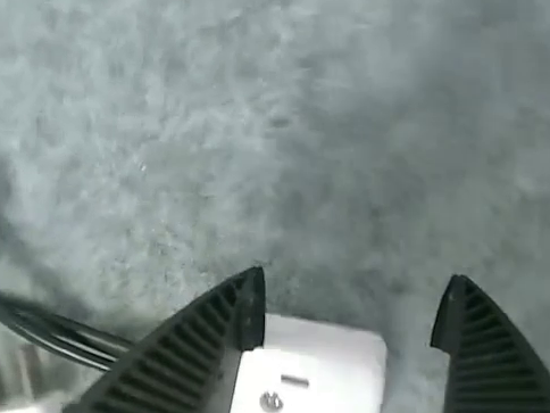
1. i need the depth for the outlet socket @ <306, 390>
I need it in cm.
The outlet socket @ <306, 390> sits about 12.4 cm away.
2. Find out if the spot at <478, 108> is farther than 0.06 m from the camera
yep
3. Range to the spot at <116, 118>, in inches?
That's 6.0 in.
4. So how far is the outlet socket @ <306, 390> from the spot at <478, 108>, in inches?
Close to 3.3 in.
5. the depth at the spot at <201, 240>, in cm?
It's 15.0 cm away.
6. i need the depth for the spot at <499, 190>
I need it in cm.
Maybe 13.5 cm.
